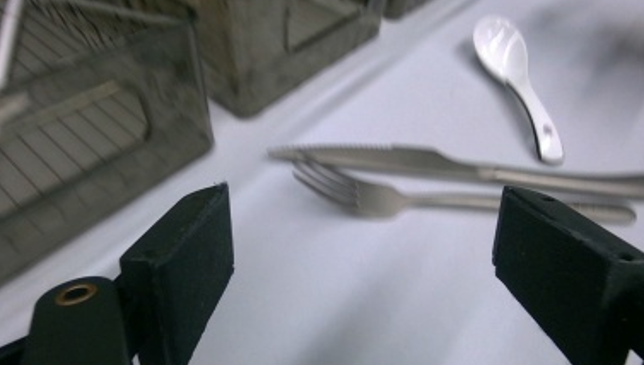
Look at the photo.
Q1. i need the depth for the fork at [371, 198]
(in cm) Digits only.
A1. 19.6

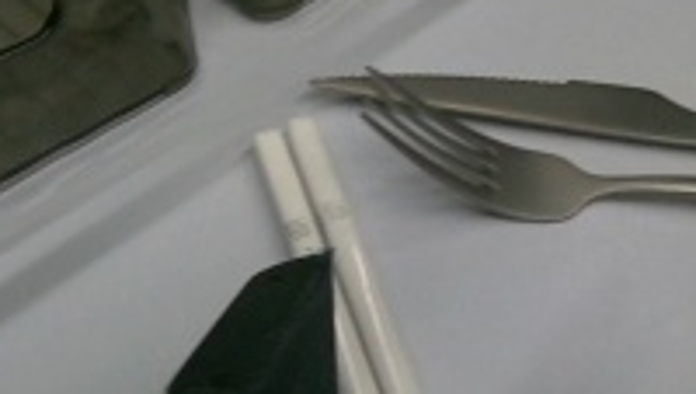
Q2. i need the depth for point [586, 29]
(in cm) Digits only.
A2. 23.4

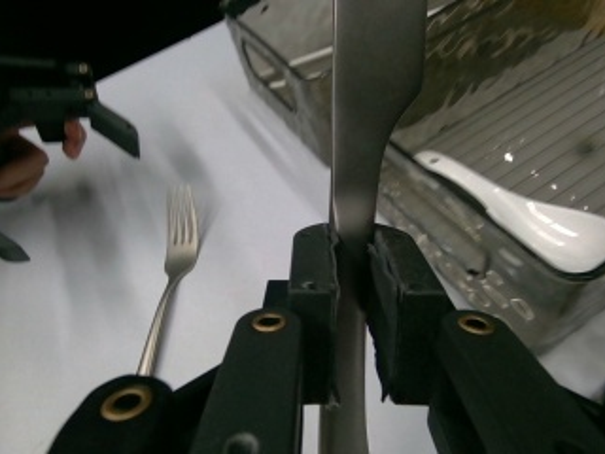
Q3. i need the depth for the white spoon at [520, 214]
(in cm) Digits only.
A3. 22.3

